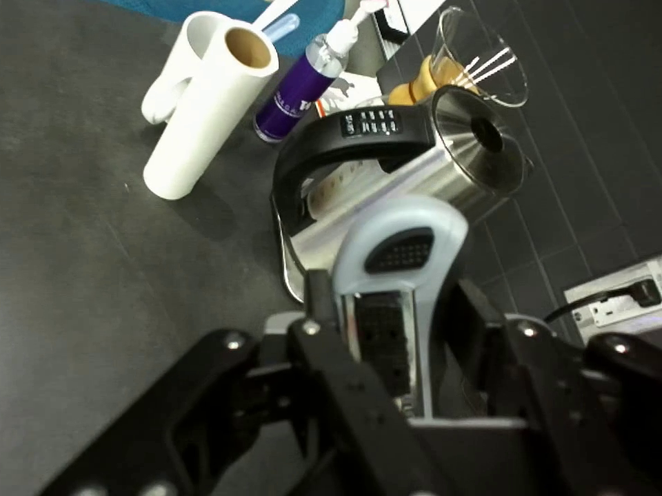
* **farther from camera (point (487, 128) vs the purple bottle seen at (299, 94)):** the purple bottle seen at (299, 94)
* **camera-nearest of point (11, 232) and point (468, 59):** point (11, 232)
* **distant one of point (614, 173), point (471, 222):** point (614, 173)
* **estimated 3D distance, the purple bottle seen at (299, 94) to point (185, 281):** 25.2 centimetres
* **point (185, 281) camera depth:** 50.3 centimetres
